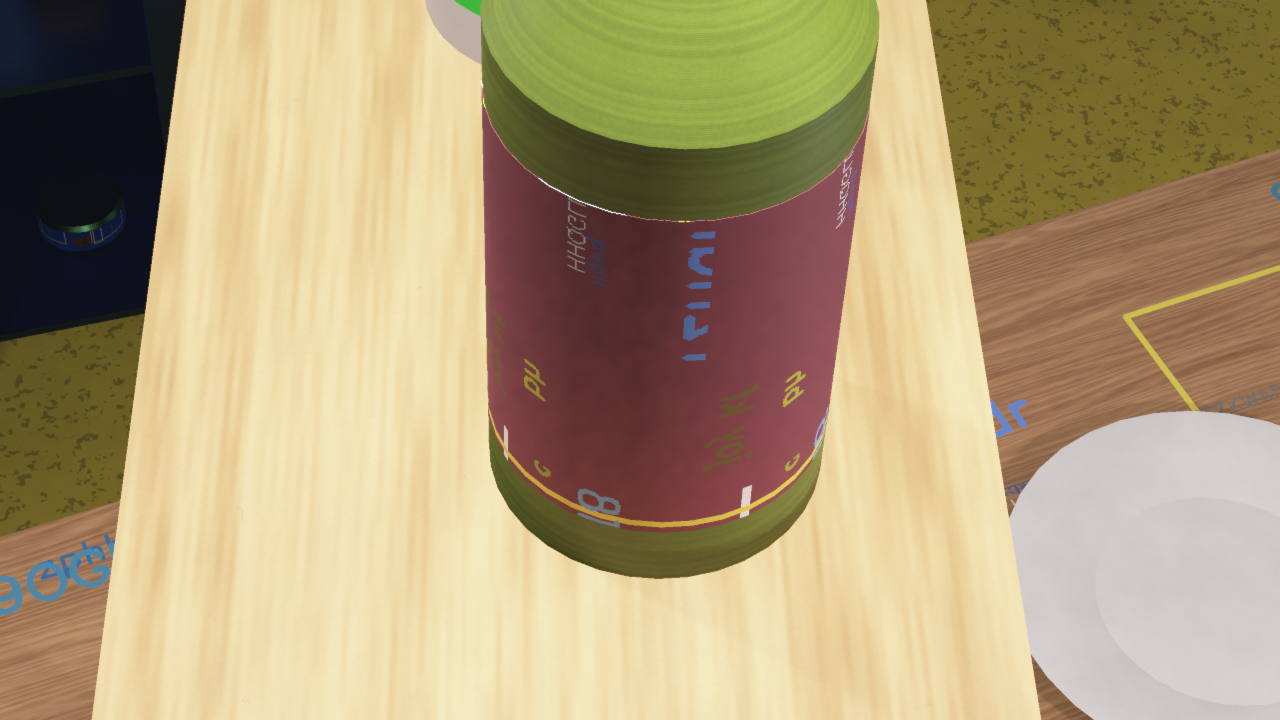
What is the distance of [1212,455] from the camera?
1.174 metres

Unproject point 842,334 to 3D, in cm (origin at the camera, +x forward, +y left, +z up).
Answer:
(54.5, -4.3, 0.5)

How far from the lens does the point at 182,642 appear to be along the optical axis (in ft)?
1.597

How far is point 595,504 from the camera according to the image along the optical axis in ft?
1.596

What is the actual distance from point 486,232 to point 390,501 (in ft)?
0.236

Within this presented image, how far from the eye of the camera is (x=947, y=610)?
1.633 ft

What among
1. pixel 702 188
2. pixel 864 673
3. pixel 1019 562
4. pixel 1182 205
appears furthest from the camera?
pixel 1182 205

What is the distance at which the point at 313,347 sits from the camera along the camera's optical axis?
0.538 meters

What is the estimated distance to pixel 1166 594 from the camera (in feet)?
3.705

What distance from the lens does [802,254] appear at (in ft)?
1.455

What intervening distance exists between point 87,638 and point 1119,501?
0.463m

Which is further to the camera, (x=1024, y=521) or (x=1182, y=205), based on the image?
(x=1182, y=205)

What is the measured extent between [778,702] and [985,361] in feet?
2.481

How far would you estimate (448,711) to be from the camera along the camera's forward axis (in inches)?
18.84

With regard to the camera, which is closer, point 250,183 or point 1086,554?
point 250,183

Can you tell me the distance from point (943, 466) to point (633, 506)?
7.4 centimetres

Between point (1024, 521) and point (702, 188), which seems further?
point (1024, 521)

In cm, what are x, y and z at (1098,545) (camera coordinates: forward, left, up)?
(114.5, -20.6, -8.3)

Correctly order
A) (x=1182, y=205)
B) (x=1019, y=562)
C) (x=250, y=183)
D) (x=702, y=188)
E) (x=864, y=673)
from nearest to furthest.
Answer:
1. (x=702, y=188)
2. (x=864, y=673)
3. (x=250, y=183)
4. (x=1019, y=562)
5. (x=1182, y=205)

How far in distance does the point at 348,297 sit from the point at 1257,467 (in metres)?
0.716

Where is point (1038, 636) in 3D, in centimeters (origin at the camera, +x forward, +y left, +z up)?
(110.0, -17.2, -11.9)

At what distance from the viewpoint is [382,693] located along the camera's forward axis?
481 millimetres

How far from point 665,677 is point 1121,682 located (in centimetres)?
64.2
